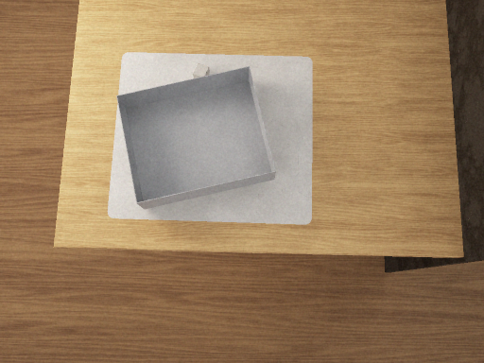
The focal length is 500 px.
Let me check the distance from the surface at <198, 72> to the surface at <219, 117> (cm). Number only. 12.1
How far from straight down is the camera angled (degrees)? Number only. 12
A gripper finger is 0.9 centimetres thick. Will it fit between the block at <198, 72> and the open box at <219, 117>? Yes.
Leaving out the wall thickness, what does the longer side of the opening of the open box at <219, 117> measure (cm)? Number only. 31.0
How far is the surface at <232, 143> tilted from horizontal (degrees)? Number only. 0
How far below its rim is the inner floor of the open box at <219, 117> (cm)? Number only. 8.1
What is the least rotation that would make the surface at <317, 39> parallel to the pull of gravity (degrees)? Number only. 90
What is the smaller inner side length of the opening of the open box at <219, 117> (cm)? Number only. 25.4
